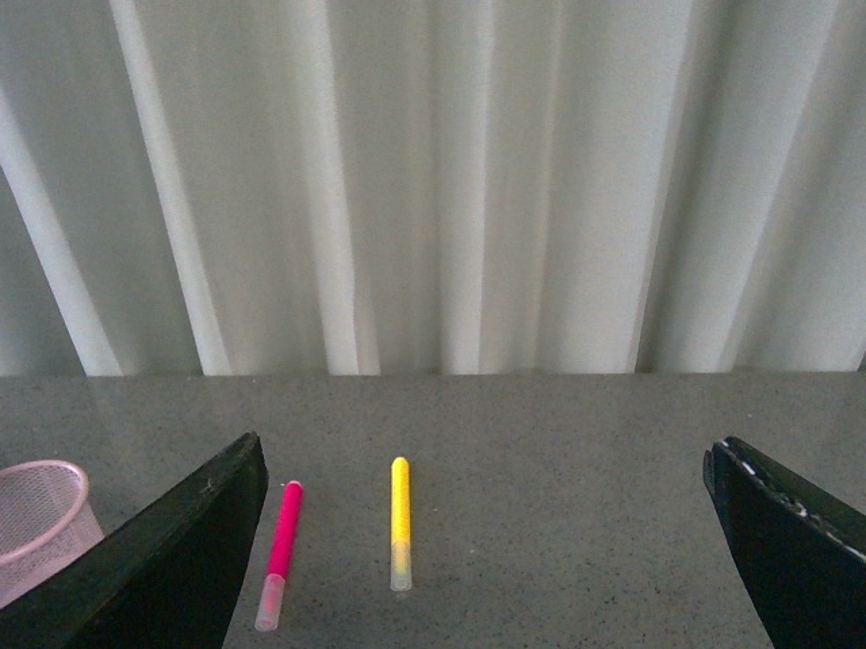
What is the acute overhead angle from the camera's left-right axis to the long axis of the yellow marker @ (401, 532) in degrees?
87
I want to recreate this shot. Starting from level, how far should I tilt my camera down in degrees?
27
